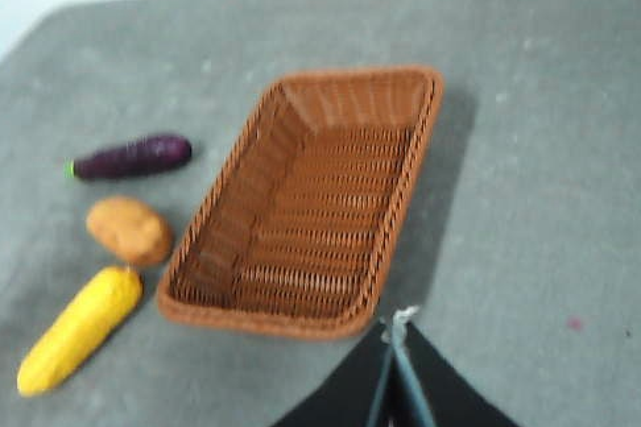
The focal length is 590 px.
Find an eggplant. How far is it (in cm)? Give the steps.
Location: (157, 153)
Opposite edges: (126, 144), (133, 175)
Size in pixels = sqrt((133 - 126)^2 + (175 - 144)^2) = 32 px
Physical size: about 3.4 cm
Distance from the camera = focal length * physical size / size in pixels = 590 * 3.4 / 32 = 62.7 cm
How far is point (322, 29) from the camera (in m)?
0.760
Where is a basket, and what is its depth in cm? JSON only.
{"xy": [282, 253], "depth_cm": 54.9}
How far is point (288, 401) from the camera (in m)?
0.464
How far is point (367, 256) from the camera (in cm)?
52.2
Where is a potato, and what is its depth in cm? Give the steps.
Location: (122, 223)
Opposite edges: (113, 253), (148, 207)
Size in pixels = sqrt((148 - 113)^2 + (253 - 207)^2) = 58 px
Physical size: about 5.4 cm
Distance from the camera = focal length * physical size / size in pixels = 590 * 5.4 / 58 = 54.9 cm
